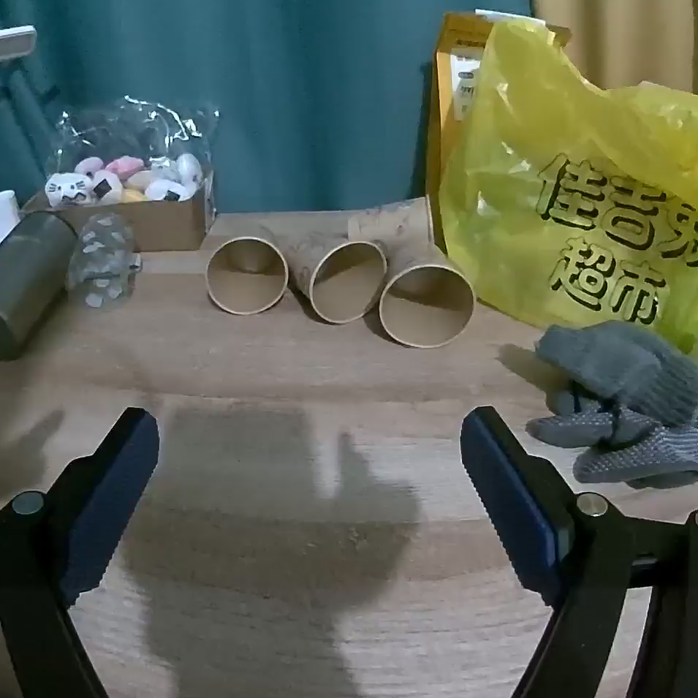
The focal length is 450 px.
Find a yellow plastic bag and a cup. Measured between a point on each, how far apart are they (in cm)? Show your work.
Yellow plastic bag: pixel (590, 204), depth ≈ 31.6 cm
Cup: pixel (248, 267), depth ≈ 41.6 cm
Gap in the image plane ≈ 29.3 cm
Depth gap = 41.6 − 31.6 = 10.0 cm
Straight-line distance = √(gap in the image plane² + depth gap²) = √(29.3² + 10.0²) = 31.0 cm
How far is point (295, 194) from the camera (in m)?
0.600
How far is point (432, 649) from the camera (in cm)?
15.6
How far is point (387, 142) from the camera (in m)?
0.526
